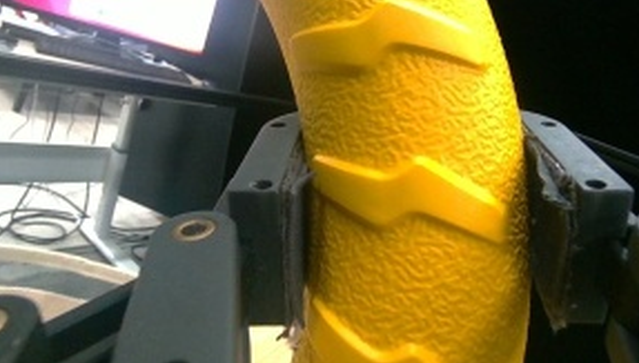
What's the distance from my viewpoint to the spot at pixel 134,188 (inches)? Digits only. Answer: 86.6
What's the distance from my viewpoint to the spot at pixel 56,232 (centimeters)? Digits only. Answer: 199.6
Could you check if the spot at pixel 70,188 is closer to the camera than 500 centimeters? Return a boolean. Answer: true
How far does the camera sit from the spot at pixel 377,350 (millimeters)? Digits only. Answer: 80
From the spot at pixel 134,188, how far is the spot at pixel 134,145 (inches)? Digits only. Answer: 7.8
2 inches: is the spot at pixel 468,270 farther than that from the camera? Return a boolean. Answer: true
